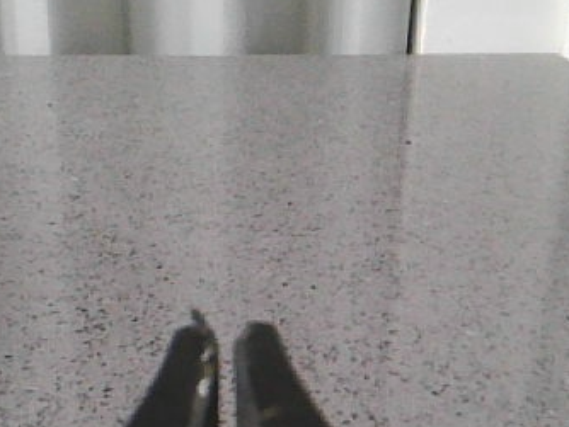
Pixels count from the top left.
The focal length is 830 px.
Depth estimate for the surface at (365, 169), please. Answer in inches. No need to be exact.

About 18 in

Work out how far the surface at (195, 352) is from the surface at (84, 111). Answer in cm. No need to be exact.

About 44 cm

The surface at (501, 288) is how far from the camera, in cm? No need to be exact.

About 34 cm

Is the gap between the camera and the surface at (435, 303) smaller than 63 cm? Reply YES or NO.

YES

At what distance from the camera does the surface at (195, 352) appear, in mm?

About 103 mm

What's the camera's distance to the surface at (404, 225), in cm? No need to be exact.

About 39 cm

